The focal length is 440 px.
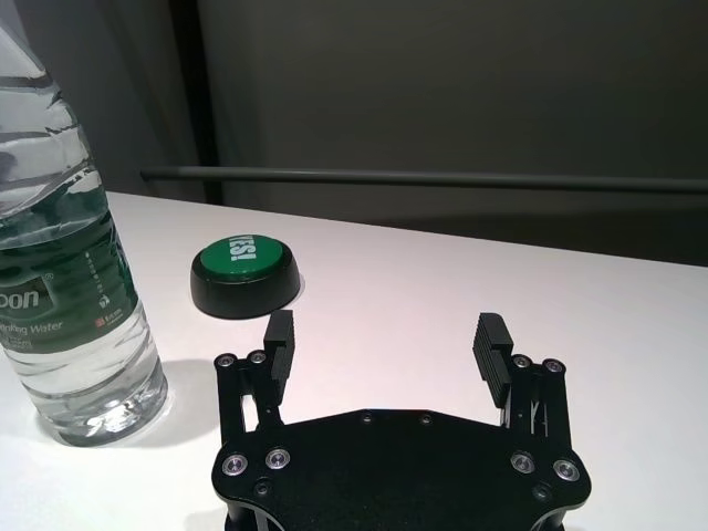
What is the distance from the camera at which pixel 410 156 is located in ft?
3.09

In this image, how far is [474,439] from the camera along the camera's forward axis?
109 millimetres

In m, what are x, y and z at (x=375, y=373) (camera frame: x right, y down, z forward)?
(0.012, 0.067, 0.281)

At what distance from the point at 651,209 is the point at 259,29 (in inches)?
34.28

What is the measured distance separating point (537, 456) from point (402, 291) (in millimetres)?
256

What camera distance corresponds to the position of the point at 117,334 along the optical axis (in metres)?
0.20

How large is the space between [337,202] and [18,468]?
84.1 cm

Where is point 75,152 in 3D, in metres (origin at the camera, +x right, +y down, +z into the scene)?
(-0.110, -0.046, 0.170)

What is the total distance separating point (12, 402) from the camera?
0.26 metres

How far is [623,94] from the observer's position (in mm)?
816

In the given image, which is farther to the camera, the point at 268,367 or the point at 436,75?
the point at 436,75

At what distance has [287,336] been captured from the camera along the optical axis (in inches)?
6.13

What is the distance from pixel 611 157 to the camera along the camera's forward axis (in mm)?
882

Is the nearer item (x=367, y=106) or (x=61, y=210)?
(x=61, y=210)

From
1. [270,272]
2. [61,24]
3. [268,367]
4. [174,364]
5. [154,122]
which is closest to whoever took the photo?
[268,367]

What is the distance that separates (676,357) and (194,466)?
312 mm

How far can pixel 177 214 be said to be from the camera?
0.49m

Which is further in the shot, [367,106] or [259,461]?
[367,106]

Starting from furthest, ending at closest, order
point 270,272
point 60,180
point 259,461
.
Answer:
point 270,272, point 60,180, point 259,461

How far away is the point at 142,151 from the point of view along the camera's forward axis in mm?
781

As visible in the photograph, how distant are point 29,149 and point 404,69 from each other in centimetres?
79.9

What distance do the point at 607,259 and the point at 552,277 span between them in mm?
71

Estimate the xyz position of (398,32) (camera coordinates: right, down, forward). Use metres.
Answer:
(0.079, -0.445, 0.810)
